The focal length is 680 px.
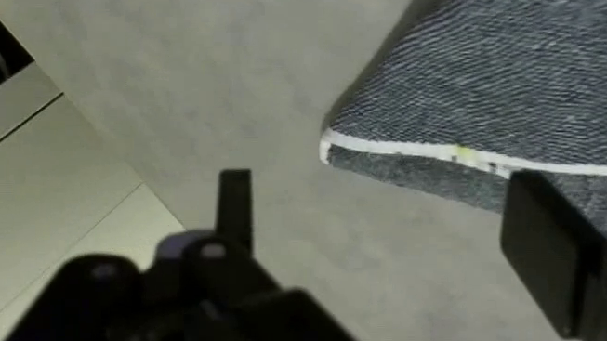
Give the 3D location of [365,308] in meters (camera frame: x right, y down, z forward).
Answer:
(0.058, 0.131, 0.661)

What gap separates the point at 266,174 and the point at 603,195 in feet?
1.011

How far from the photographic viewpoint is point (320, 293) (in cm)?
69.5

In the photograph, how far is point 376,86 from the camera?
42.0 centimetres

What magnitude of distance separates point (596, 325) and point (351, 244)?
471 millimetres

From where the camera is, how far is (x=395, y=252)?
0.567 meters

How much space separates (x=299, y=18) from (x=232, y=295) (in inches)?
14.41

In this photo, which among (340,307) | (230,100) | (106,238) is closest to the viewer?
(230,100)

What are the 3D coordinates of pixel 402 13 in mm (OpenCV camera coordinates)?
(58, -93, 401)

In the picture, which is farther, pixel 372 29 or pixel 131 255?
pixel 131 255

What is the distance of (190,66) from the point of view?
1.880 feet

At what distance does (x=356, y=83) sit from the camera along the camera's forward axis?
463 mm

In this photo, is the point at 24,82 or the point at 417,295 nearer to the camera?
the point at 417,295

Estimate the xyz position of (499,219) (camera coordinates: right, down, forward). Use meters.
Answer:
(0.130, 0.032, 0.466)

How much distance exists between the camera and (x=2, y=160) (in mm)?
1949

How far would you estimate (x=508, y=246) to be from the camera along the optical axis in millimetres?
172

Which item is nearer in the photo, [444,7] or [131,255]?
[444,7]

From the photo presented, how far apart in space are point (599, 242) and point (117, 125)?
661 mm

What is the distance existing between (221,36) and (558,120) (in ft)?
0.884

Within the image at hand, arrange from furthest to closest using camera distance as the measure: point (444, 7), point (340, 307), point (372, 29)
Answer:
point (340, 307) → point (372, 29) → point (444, 7)

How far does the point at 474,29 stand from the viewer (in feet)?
1.105

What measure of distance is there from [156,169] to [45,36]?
0.187 meters

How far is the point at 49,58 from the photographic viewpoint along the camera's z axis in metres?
0.737
